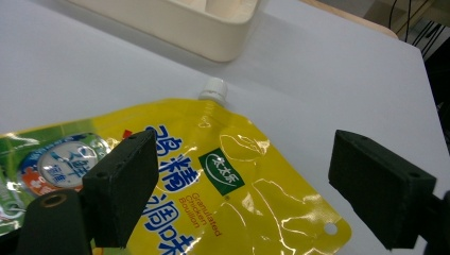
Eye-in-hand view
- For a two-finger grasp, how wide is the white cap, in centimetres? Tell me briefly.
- 1.7 centimeters wide.
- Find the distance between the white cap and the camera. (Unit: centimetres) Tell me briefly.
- That's 17.6 centimeters.
